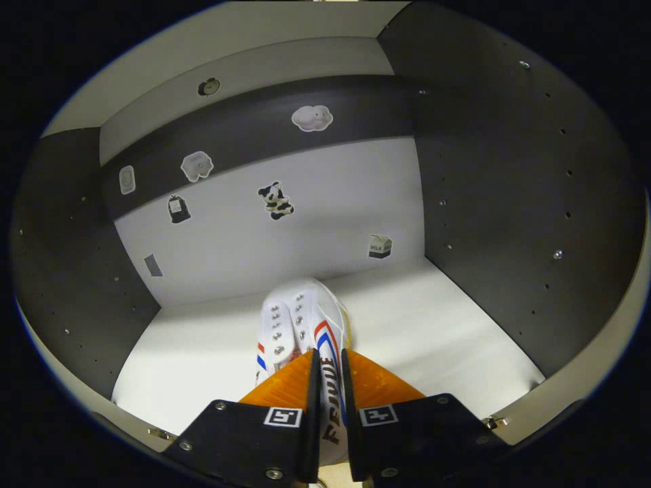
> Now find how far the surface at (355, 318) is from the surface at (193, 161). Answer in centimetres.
31.4
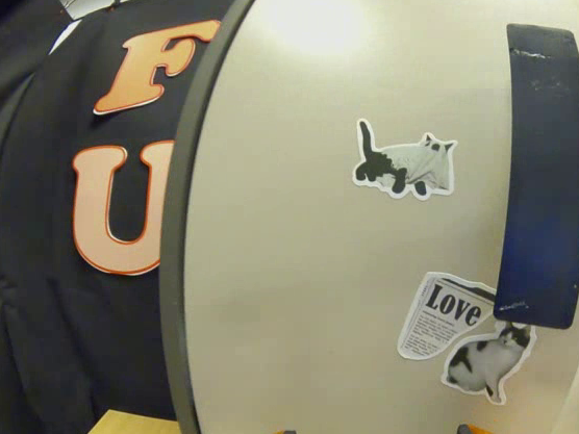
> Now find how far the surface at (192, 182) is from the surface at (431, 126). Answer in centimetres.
15.6
